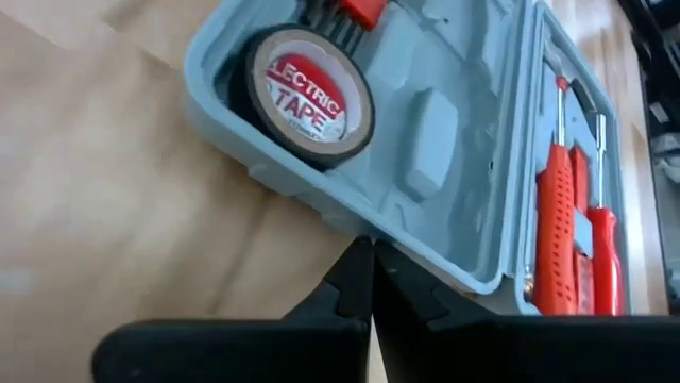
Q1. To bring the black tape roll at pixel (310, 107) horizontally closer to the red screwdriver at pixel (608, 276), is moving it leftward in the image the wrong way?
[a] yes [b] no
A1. [a] yes

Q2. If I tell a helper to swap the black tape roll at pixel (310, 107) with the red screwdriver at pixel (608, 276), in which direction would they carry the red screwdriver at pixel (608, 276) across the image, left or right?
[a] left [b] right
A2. [a] left

